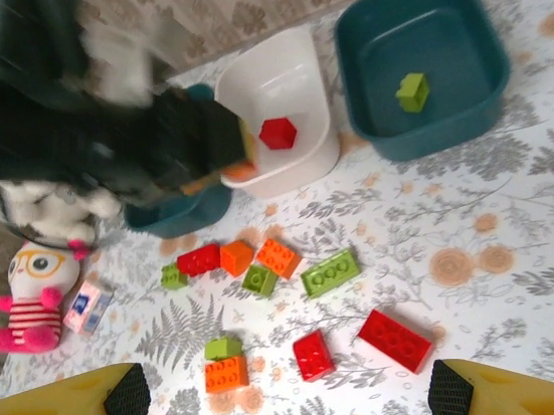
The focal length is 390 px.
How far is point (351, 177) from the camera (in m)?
0.489
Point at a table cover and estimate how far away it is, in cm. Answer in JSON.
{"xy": [543, 241], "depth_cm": 35.6}
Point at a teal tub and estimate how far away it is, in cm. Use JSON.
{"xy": [452, 54], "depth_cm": 48.1}
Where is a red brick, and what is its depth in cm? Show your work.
Position in the image: (394, 341)
Edge pixels: (365, 322), (425, 359)
Size in the image = √((425 - 365)² + (359 - 322)²) = 70 px
Actual size ≈ 6.4 cm
Depth = focal length · actual size / size in the image = 390 · 6.4 / 70 = 35.7 cm
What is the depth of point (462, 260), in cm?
38.5
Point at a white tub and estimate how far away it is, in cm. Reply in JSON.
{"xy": [297, 84], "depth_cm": 60.0}
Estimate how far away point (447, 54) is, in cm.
48.4
